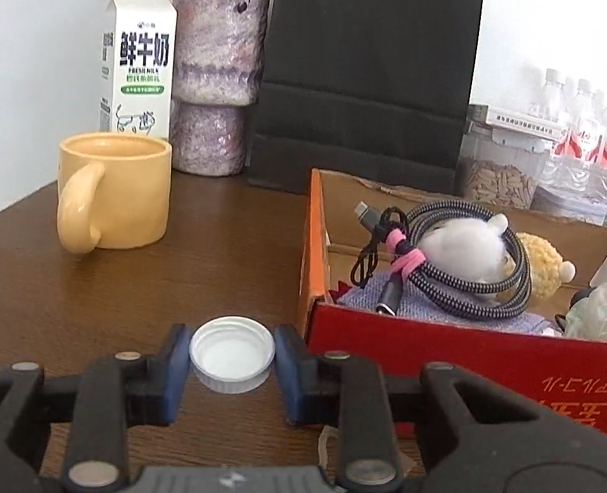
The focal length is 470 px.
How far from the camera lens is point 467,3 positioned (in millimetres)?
489

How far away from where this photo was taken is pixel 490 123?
1.598 ft

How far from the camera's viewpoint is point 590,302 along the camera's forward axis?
25.5 centimetres

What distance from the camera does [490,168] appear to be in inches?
22.16

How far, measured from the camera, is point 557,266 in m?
0.307

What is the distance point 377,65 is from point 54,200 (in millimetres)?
394

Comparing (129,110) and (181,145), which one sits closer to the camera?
(129,110)

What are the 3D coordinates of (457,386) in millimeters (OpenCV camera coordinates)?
(34, 30, 95)

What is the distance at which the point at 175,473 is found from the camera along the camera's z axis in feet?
0.193

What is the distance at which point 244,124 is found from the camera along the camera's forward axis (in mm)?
586

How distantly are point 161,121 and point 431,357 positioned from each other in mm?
440

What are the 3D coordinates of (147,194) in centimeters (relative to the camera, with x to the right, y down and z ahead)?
(-12.1, -4.0, 35.3)

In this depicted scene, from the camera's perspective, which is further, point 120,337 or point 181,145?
point 181,145

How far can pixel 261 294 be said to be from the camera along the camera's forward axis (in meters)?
0.332

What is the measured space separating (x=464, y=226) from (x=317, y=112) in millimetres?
324

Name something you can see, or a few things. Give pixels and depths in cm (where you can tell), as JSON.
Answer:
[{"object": "white bottle cap", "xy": [232, 354], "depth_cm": 13.2}, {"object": "red cardboard box", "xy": [490, 367]}, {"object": "milk carton", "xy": [139, 63], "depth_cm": 47.8}, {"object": "black paper bag", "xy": [370, 82], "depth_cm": 53.7}, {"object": "yellow mug", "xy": [123, 190], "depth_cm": 33.5}, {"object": "coiled braided cable", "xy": [459, 266]}]

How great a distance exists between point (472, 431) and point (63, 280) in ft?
0.980

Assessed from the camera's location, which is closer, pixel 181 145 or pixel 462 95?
pixel 462 95
